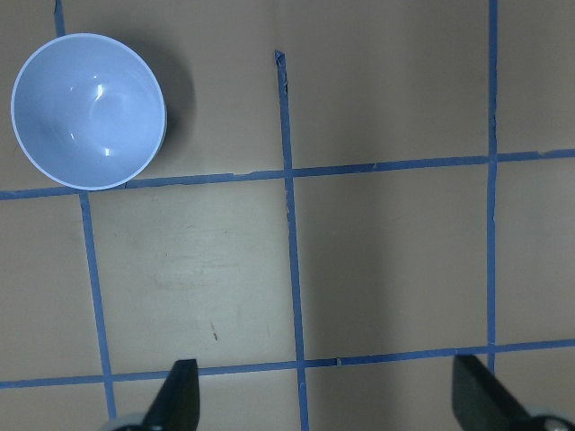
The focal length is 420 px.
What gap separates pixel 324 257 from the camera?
504 millimetres

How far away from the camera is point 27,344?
20.11 inches

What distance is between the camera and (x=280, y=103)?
18.79 inches

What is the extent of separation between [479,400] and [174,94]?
1.449 ft

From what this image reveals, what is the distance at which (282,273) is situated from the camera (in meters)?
0.51

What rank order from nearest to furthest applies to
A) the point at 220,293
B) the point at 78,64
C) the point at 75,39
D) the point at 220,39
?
1. the point at 75,39
2. the point at 78,64
3. the point at 220,39
4. the point at 220,293

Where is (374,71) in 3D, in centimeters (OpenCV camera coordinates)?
(9.6, -16.6, 47.4)

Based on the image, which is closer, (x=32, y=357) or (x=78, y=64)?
(x=78, y=64)

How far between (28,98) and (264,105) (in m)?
0.24

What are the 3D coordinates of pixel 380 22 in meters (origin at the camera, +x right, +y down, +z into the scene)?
(0.102, -0.218, 0.467)

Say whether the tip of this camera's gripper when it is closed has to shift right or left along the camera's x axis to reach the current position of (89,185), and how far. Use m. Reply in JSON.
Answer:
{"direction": "left", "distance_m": 0.214}

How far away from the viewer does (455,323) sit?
1.702 ft

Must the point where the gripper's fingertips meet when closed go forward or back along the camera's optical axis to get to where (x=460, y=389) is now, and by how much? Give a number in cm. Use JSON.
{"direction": "back", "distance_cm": 2.1}

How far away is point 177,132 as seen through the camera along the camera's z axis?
480 mm

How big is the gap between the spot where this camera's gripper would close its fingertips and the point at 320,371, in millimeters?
389

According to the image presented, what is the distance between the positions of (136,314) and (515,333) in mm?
470

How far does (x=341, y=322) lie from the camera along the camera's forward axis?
1.692ft

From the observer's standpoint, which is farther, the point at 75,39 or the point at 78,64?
the point at 78,64

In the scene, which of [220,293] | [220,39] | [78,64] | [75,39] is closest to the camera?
[75,39]

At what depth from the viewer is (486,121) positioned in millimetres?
485

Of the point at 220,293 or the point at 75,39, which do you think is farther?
the point at 220,293

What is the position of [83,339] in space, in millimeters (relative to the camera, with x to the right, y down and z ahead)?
(-254, 151, 512)

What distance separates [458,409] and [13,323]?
0.54 metres

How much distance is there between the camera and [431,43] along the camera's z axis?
0.47 metres

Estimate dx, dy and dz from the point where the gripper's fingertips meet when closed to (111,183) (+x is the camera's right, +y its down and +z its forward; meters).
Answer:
(-0.192, -0.091, 0.259)

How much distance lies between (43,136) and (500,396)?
465 millimetres

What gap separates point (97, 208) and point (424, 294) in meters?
0.41
